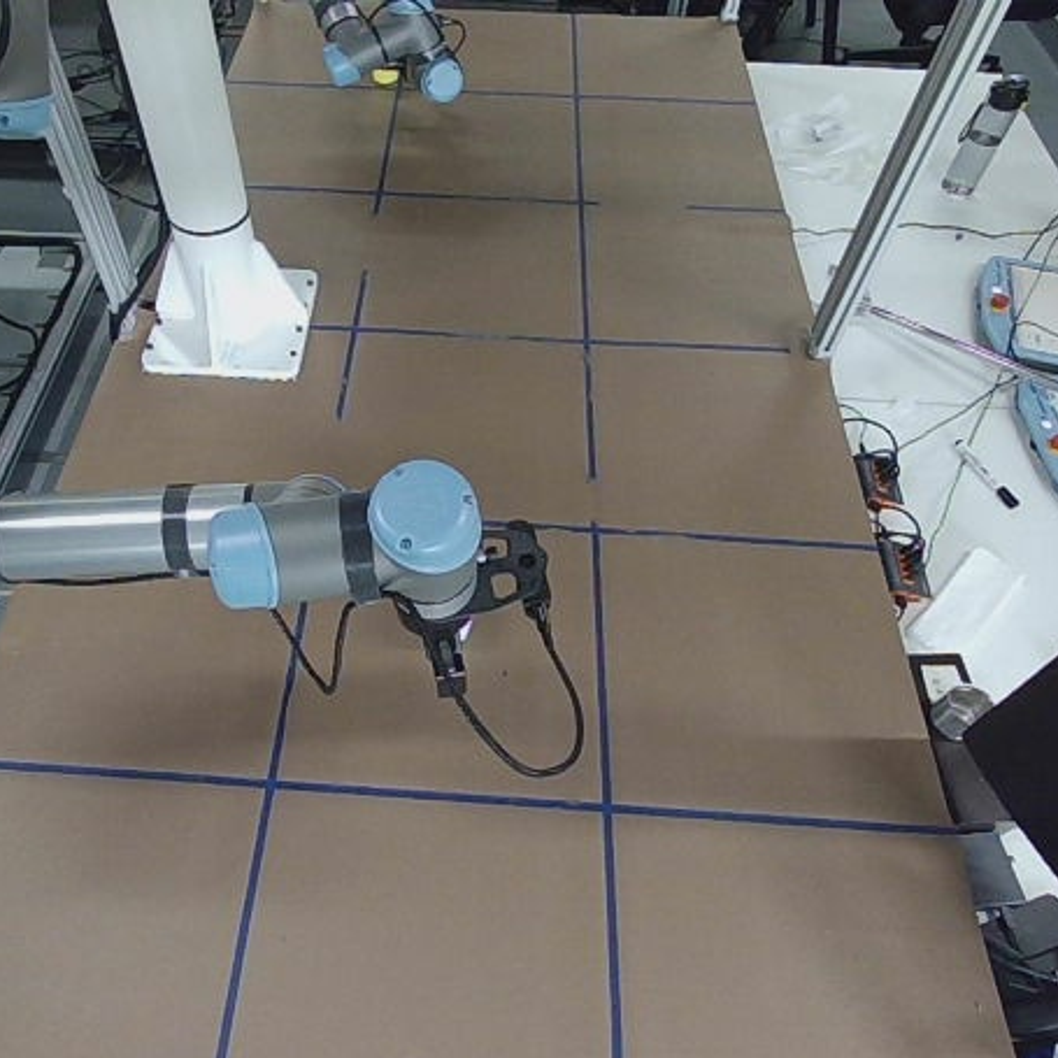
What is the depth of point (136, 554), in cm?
72.7
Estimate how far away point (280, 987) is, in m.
0.90
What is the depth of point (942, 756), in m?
1.06
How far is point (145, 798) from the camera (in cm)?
101.2
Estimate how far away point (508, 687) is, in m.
1.09
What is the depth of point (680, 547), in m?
1.22
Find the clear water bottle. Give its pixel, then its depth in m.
(989, 124), 1.811 m
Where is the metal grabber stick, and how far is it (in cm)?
(931, 333), 163.0 cm
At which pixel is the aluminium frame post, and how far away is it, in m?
(968, 40), 1.016 m
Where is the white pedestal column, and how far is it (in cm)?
(222, 305), 137.1 cm
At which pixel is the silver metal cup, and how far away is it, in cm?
(959, 708), 110.0 cm
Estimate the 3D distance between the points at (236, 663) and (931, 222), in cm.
174.5
